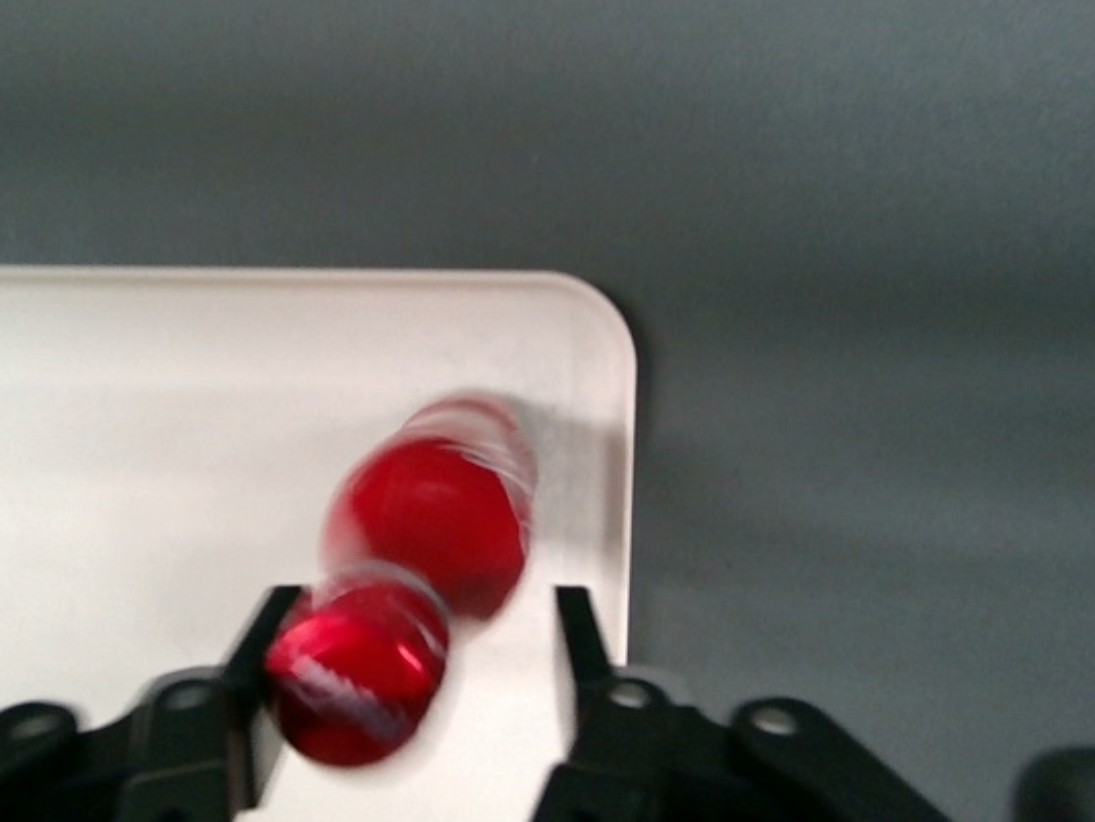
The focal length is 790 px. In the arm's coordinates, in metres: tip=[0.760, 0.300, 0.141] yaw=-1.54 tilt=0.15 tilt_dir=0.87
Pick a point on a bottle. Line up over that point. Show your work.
Bottle: at (429, 523)
Spot straight below the gripper: (419, 627)
Error right in the image ≈ 0.002 m
Error up in the image ≈ 0.019 m
Image right, in the arm's axes = (cos(yaw), sin(yaw)) = (cos(-1.54), sin(-1.54)) = (0.031, -1.000)
Image up, in the arm's axes = (-sin(yaw), cos(yaw)) = (1.000, 0.031)
Move = error right × image right + error up × image up = 0.002 × (0.031, -1.000) + 0.019 × (1.000, 0.031) = (0.019, -0.001) m
New position = tip + move = (0.760, 0.300) + (0.019, -0.001) = (0.779, 0.299) m
Distance to move = √(0.019² + (-0.001)²) = 0.019 m
Already lined up (within 0.02 m)? 0.019 < 0.02, so yes
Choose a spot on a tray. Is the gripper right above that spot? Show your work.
Tray: at (70, 468)
Spot straight below the gripper: (419, 627)
Error right in the image ≈ -0.175 m
Error up in the image ≈ 0.006 m
Image right, in the arm's axes = (cos(yaw), sin(yaw)) = (cos(-1.54), sin(-1.54)) = (0.031, -1.000)
Image up, in the arm's axes = (-sin(yaw), cos(yaw)) = (1.000, 0.031)
Move = error right × image right + error up × image up = -0.175 × (0.031, -1.000) + 0.006 × (1.000, 0.031) = (0.001, 0.175) m
New position = tip + move = (0.760, 0.300) + (0.001, 0.175) = (0.761, 0.475) m
Distance to move = √(0.001² + 0.175²) = 0.175 m
Lined up (within 0.02 m)? 0.175 ≥ 0.02, so no
